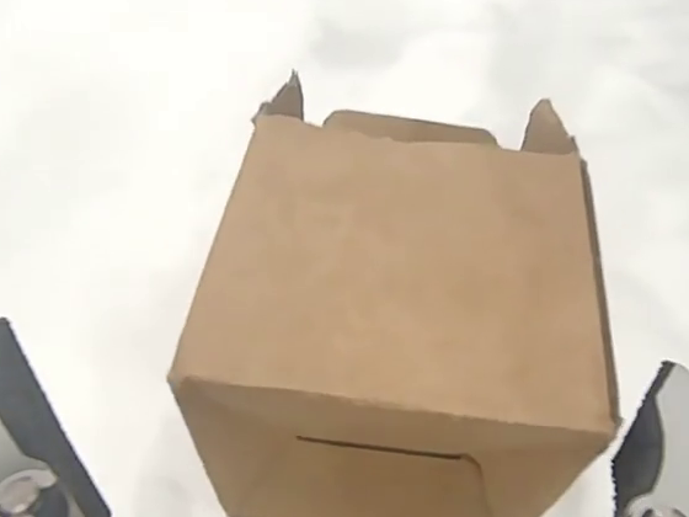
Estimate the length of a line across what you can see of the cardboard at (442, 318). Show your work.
Actual size ≈ 7.9 cm
Edges: (196, 293), (608, 336)
Apparent size = √((608 − 196)² + (336 − 293)²) = 414 px
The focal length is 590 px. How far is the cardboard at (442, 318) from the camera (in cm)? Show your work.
Distance from the camera = focal length × actual size ÷ apparent size = 590 × 7.9 ÷ 414 = 11.3 cm
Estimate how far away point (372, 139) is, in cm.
14.0
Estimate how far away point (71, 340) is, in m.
0.204
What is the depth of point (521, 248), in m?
0.123
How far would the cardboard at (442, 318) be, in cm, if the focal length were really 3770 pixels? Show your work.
Distance from the camera = focal length × actual size ÷ apparent size = 3770 × 7.9 ÷ 414 = 71.9 cm
